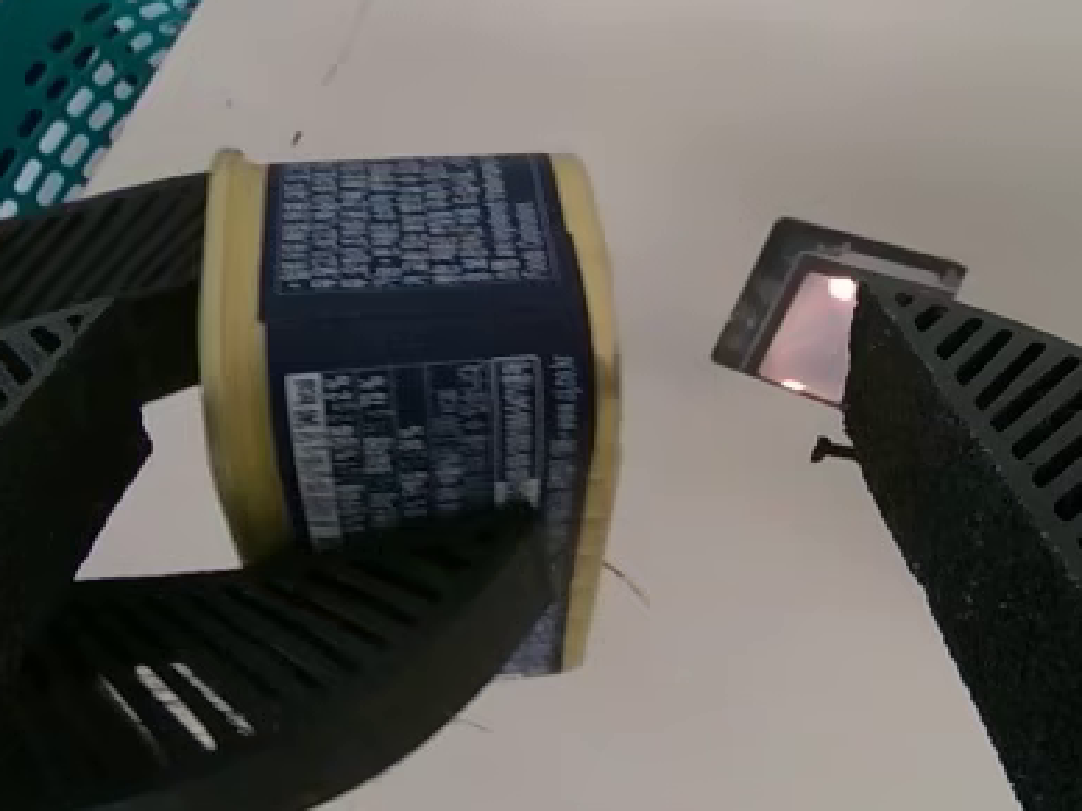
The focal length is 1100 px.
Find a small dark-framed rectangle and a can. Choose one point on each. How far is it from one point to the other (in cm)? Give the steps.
Small dark-framed rectangle: pixel (787, 330), depth ≈ 33.0 cm
Can: pixel (408, 319), depth ≈ 12.7 cm
Difference across the image ≈ 8.5 cm
Depth difference = 33.0 − 12.7 = 20.3 cm
Total distance = √(difference across the image² + depth difference²) = √(8.5² + 20.3²) = 22.0 cm
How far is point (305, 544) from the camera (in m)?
0.134
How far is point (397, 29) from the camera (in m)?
0.477
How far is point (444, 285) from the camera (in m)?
0.130
